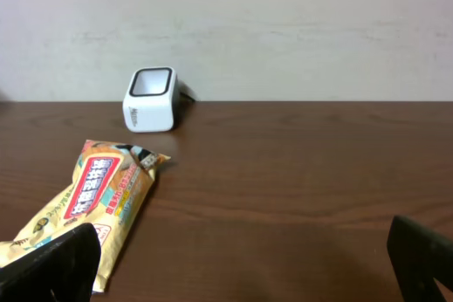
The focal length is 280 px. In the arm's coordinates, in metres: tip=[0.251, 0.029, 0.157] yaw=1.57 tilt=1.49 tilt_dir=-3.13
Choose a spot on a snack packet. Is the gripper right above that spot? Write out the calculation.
Snack packet: at (99, 201)
Going straight down, the gripper lands: below the image
Error right in the image ≈ -0.158 m
Error up in the image ≈ 0.166 m
Image right, in the arm's axes = (cos(yaw), sin(yaw)) = (cos(1.57), sin(1.57)) = (0.001, 1.000)
Image up, in the arm's axes = (-sin(yaw), cos(yaw)) = (-1.000, 0.001)
Move = error right × image right + error up × image up = -0.158 × (0.001, 1.000) + 0.166 × (-1.000, 0.001) = (-0.166, -0.158) m
Goal = tip + move = (0.251, 0.029) + (-0.166, -0.158) = (0.085, -0.129) m
Length of the move = √((-0.166)² + (-0.158)²) = 0.229 m
Lined up (within 0.02 m)? 0.229 ≥ 0.02, so no
